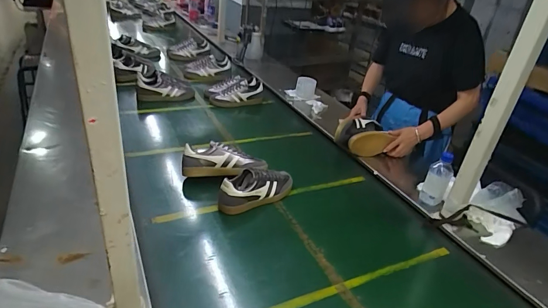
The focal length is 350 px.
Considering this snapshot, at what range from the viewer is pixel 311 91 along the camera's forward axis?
1879 millimetres

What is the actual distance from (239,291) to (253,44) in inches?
72.04

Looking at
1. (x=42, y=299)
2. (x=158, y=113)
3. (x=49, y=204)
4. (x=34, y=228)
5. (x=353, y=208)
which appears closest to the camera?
(x=42, y=299)

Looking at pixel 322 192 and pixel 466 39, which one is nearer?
pixel 322 192

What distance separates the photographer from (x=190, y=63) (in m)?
1.99

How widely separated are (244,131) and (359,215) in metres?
0.78

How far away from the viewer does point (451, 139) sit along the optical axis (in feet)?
4.83

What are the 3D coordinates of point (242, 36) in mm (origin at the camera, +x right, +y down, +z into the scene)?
(-201, -742, 2229)

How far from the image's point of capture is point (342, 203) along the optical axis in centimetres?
111.2

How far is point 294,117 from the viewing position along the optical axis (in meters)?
1.71

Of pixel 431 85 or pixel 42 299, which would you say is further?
pixel 431 85

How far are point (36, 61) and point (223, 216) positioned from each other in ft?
6.86

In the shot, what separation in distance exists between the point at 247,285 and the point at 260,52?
2017mm

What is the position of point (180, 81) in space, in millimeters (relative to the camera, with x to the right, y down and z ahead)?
(-456, -350, 1719)

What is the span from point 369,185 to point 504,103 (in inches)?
18.58

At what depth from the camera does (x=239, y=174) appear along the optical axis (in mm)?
1036

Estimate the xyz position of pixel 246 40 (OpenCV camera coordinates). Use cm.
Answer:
(-16.0, -66.6, 208.3)

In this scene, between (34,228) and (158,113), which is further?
(158,113)

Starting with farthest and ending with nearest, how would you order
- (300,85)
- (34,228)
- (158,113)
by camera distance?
(300,85)
(158,113)
(34,228)

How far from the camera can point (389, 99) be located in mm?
1643

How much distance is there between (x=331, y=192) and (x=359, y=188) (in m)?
0.11

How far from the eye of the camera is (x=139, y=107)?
1.57m

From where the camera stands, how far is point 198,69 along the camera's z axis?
1903mm
